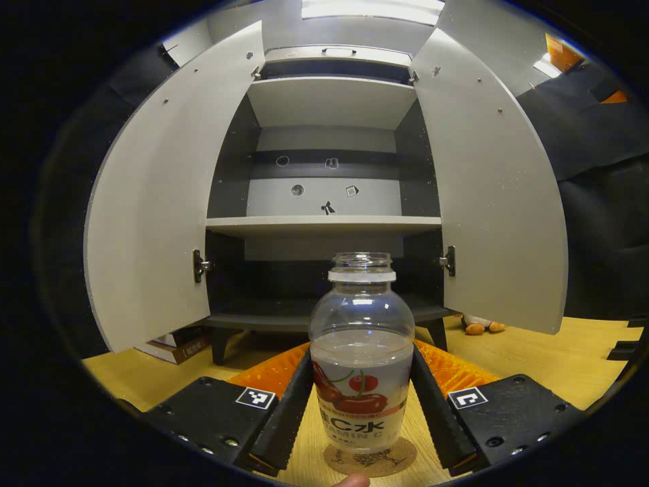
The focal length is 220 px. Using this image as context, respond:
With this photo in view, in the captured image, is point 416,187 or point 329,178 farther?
point 329,178

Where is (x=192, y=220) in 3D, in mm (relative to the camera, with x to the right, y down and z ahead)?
(-213, -42, 300)

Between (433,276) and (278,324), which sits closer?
(278,324)

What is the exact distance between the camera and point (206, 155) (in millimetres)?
316

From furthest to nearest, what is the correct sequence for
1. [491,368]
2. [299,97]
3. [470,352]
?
[299,97] → [470,352] → [491,368]

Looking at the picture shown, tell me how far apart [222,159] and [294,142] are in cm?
31.9

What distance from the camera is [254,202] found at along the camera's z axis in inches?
25.39

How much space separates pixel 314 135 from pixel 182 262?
1.980 feet

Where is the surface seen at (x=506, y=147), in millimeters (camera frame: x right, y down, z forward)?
(228, -150, 185)

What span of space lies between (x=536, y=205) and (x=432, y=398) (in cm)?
24.6

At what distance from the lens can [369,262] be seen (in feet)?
0.34

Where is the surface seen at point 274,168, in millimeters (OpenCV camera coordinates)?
(-167, -265, 649)

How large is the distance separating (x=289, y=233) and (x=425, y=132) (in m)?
0.42

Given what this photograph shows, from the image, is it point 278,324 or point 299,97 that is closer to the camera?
point 278,324

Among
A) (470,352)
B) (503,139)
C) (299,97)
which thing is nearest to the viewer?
(503,139)

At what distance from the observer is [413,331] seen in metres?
0.10

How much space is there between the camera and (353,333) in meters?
0.10

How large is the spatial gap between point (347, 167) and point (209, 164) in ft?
1.44

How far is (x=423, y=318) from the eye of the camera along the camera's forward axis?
35.0cm

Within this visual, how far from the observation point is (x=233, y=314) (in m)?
0.39

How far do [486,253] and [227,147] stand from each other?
56.4cm

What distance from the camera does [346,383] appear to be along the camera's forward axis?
3.46 inches

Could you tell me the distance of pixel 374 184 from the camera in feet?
2.14
